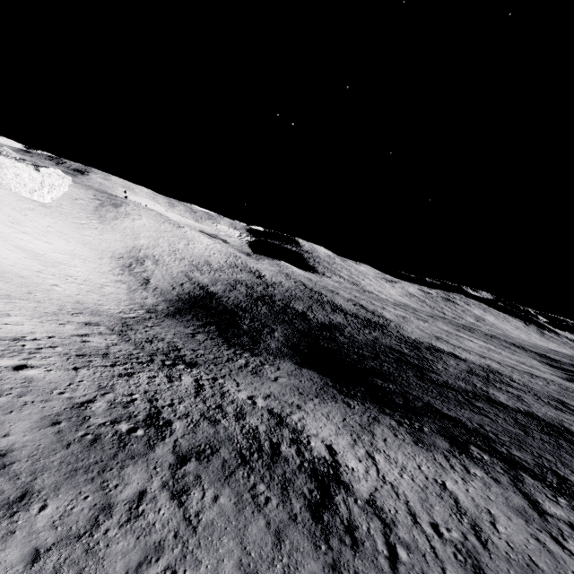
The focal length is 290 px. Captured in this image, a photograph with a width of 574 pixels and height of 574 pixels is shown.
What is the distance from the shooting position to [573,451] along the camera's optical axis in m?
27.0

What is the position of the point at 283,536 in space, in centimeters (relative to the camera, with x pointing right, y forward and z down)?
(-11, 1037, 902)

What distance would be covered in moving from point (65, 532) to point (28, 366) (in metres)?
13.8

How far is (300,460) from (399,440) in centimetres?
1028

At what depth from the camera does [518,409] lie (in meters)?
36.2

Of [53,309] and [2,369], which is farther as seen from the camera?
[53,309]

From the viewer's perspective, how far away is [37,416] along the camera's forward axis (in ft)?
43.1

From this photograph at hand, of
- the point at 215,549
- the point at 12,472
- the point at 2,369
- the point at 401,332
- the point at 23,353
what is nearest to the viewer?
the point at 215,549

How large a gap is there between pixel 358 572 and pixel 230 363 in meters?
26.1

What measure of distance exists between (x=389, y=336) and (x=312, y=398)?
4570cm

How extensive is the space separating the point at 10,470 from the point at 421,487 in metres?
18.9

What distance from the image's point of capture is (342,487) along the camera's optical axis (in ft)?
47.1

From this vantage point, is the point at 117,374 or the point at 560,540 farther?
the point at 117,374

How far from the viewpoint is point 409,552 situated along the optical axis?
1121cm

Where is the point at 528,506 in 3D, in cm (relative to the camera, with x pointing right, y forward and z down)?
(1412, 1677, 1281)

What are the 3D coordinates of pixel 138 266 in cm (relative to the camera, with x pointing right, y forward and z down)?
(-3591, 6944, -488)

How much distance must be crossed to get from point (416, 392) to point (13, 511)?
36648 mm

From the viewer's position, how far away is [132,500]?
10.1 metres

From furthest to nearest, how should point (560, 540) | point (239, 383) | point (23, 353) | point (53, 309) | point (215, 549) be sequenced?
point (53, 309) → point (239, 383) → point (23, 353) → point (560, 540) → point (215, 549)

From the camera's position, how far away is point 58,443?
11812 millimetres

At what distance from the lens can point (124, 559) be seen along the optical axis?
8.03m

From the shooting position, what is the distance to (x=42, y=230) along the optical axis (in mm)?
55781

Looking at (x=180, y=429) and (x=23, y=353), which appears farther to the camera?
(x=23, y=353)
